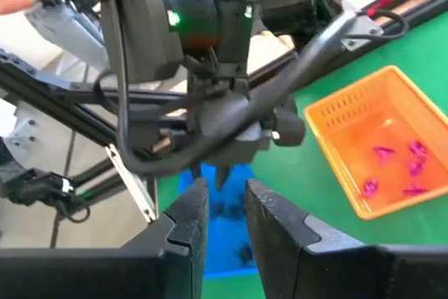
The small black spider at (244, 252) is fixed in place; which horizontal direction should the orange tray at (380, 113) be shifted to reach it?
left
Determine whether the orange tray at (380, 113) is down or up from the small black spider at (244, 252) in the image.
up
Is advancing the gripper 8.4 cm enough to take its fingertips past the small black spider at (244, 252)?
no
